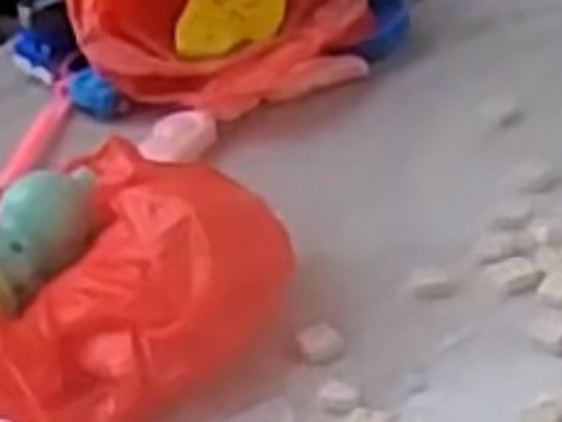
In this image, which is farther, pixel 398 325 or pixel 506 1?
pixel 506 1

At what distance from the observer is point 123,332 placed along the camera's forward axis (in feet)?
1.939

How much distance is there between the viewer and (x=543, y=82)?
2.492ft

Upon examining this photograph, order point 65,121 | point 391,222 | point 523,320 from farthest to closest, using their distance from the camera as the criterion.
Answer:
1. point 65,121
2. point 391,222
3. point 523,320

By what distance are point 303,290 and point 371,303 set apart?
0.101 ft

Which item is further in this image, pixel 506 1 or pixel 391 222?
pixel 506 1

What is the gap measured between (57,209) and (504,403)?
0.218 meters

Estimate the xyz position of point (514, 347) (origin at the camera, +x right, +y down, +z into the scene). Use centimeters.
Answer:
(9.2, 5.4, 58.5)

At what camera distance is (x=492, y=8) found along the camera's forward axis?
83.2cm

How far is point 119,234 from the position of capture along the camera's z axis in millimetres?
629

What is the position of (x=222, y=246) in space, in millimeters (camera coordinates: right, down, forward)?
(-24, 14, 593)

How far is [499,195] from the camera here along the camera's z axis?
0.688m

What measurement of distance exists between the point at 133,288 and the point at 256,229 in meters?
0.055

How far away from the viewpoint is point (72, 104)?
2.623ft

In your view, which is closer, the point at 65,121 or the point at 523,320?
the point at 523,320

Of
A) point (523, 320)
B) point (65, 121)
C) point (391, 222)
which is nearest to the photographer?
point (523, 320)

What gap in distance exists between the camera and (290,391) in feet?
1.920

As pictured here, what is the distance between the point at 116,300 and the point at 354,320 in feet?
0.327

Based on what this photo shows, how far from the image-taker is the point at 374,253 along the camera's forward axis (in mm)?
655

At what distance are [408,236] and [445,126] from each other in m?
0.089

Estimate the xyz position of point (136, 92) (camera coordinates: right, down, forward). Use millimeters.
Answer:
(-77, -64, 788)

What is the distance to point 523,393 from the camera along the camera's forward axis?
0.560 metres

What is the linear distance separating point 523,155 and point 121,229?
206 mm
